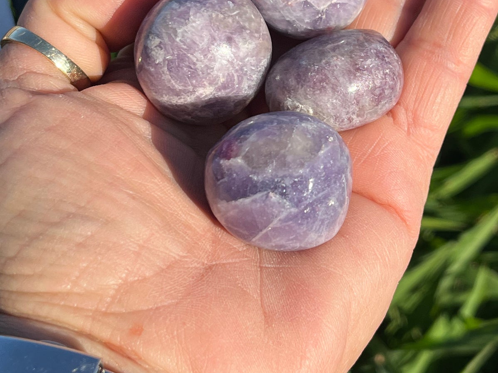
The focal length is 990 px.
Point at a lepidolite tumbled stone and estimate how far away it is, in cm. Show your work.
Location: (279, 180)
Edge pixels: (206, 172), (350, 190)
Apparent span = √((350 − 206)² + (190 − 172)²) = 145 px
Real span ≈ 3.8 cm
Depth = focal length × real span / apparent span = 990 × 3.8 / 145 = 25.9 cm
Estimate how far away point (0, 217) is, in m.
0.245
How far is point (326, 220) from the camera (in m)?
0.260
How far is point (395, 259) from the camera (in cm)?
27.5
